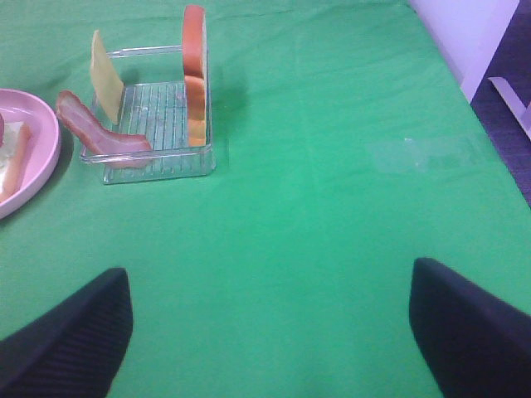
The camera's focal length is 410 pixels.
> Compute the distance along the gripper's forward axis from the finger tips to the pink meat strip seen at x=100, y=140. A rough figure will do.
0.34 meters
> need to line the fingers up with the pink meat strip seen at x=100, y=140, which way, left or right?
Left
